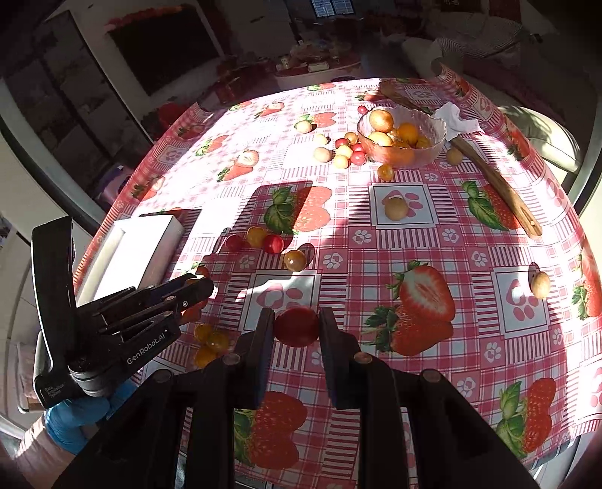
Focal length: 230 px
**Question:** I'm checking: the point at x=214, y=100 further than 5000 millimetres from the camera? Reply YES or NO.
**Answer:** NO.

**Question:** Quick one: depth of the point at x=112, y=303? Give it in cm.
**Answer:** Around 15.6 centimetres.

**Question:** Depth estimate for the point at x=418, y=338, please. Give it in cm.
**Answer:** Around 16.5 centimetres.

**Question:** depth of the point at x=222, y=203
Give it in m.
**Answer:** Around 0.331 metres.

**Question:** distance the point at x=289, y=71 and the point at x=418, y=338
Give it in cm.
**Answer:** Around 197.7 centimetres.

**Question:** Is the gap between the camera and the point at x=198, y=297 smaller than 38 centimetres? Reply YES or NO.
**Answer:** YES.

